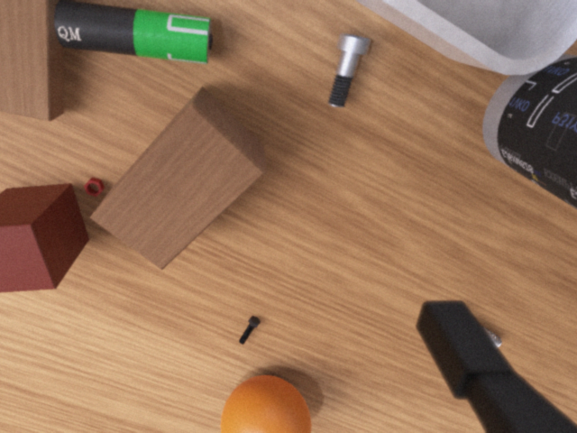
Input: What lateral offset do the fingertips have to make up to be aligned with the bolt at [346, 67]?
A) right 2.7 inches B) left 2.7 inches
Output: A
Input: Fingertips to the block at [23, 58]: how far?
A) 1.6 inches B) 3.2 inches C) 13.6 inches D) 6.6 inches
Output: D
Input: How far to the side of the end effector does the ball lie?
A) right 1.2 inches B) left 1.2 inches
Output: A
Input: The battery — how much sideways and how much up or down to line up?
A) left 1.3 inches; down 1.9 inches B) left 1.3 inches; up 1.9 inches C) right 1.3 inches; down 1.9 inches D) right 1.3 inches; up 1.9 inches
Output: B
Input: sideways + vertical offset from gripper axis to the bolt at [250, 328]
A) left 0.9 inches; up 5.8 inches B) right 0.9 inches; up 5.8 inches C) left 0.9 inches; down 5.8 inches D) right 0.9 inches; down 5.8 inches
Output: D
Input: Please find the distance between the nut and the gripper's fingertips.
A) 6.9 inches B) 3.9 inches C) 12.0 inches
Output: A
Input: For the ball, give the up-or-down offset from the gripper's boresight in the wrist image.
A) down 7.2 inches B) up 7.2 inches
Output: A
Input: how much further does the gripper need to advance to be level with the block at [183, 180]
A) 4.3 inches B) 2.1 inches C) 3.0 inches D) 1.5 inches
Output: A
